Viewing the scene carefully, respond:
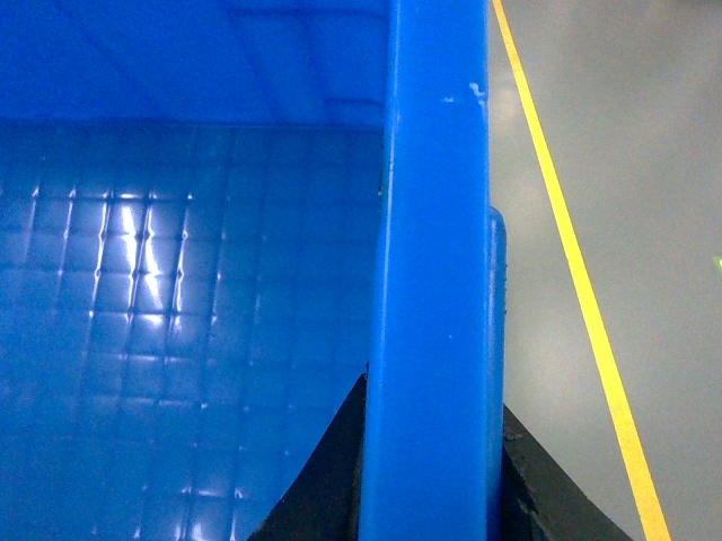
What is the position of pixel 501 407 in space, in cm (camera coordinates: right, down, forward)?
(2.2, 2.2, 7.6)

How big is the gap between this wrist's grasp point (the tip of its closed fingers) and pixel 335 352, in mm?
132

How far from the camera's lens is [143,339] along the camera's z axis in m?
0.233

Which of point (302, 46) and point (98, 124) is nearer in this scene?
point (302, 46)

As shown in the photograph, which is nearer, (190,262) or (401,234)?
(401,234)

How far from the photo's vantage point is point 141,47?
0.207 meters

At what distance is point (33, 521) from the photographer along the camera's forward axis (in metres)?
0.231

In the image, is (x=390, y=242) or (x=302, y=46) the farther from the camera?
(x=302, y=46)

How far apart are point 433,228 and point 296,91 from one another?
0.185 m

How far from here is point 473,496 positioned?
0.061 meters

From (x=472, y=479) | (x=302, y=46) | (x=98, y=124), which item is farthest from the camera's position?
(x=98, y=124)

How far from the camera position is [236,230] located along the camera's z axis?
244mm

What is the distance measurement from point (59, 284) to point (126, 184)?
6.8cm

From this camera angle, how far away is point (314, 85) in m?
0.220

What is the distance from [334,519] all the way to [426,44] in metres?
0.077

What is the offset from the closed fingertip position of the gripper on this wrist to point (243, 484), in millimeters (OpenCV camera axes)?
(-70, 76, 116)

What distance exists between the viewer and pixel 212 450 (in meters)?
0.222

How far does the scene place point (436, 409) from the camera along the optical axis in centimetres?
6.4

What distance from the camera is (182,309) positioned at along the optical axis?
235 millimetres

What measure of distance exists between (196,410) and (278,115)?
0.526 feet

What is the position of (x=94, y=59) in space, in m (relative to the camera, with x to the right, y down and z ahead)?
(-0.133, -0.107, 0.218)

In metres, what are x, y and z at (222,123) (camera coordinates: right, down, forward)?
(-0.083, -0.088, 0.256)

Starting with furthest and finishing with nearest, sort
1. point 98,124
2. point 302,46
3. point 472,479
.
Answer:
1. point 98,124
2. point 302,46
3. point 472,479

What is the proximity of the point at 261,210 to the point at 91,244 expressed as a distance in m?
0.099

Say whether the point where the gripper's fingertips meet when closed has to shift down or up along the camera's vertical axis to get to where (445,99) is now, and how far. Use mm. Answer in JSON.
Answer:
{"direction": "up", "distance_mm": 53}

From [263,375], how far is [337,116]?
0.463 ft

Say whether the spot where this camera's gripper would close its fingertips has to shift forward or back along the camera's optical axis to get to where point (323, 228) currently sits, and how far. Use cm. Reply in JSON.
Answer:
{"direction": "forward", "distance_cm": 14.0}
